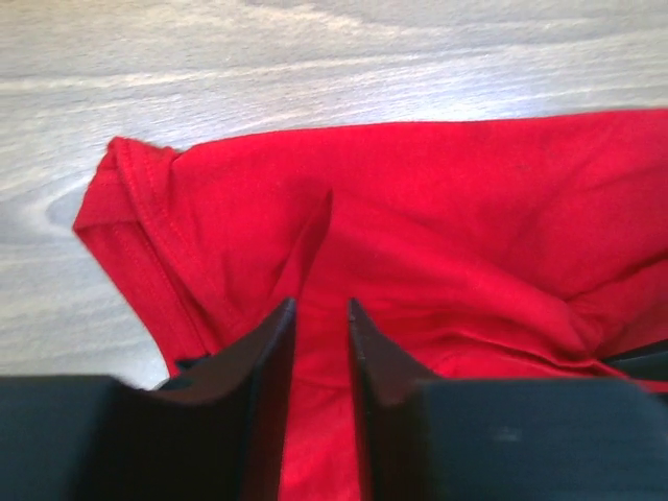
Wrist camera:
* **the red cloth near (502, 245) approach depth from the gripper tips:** 59 mm
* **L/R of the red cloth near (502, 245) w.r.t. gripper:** Right
